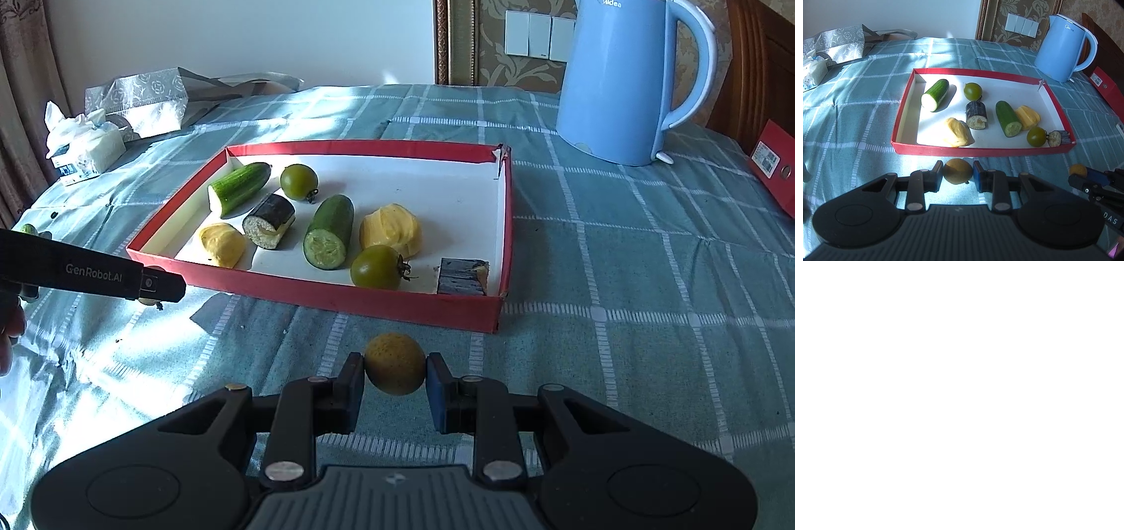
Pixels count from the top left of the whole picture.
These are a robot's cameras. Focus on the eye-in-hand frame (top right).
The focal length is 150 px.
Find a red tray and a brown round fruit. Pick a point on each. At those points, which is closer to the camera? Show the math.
Red tray: at (983, 153), depth ≈ 20.7 cm
Brown round fruit: at (957, 170), depth ≈ 13.7 cm
Compare the depths: 13.7 < 20.7
Answer: brown round fruit
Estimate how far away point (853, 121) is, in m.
0.229
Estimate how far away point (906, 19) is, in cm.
51.9
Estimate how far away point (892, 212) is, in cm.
5.2
